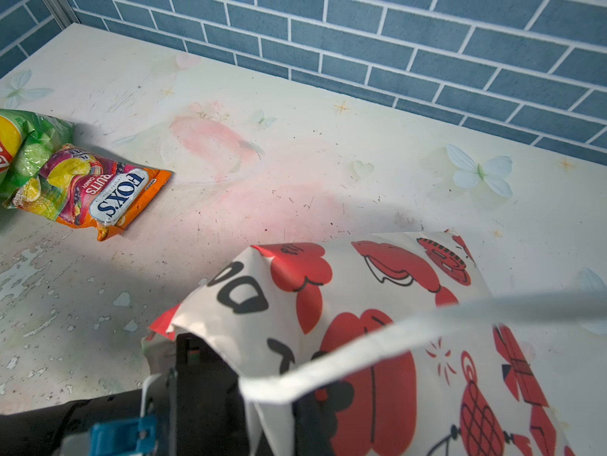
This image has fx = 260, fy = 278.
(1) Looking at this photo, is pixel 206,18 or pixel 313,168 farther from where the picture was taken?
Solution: pixel 206,18
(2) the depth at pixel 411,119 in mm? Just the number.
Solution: 471
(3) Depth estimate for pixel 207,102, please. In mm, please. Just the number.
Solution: 463
